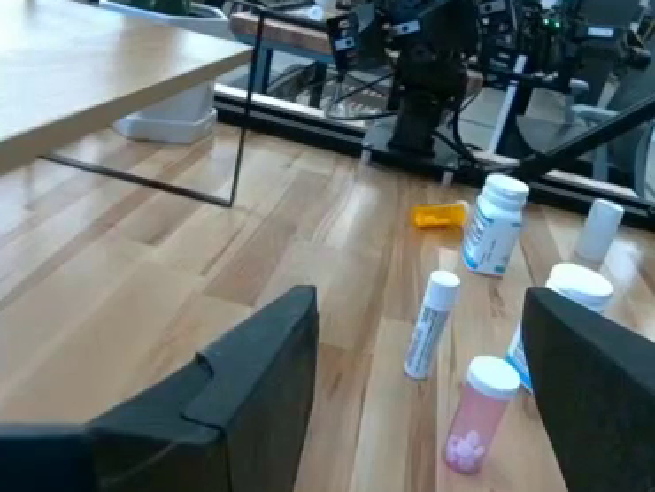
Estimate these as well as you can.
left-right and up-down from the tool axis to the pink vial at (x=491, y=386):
Right 0.045 m, then down 0.120 m.
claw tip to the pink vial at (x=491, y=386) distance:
0.190 m.
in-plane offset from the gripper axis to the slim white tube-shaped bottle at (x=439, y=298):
Right 0.025 m, then down 0.109 m.
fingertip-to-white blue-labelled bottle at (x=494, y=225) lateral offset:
Right 0.091 m.
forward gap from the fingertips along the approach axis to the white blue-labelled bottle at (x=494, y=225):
0.380 m.
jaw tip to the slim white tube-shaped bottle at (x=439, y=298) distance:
0.239 m.
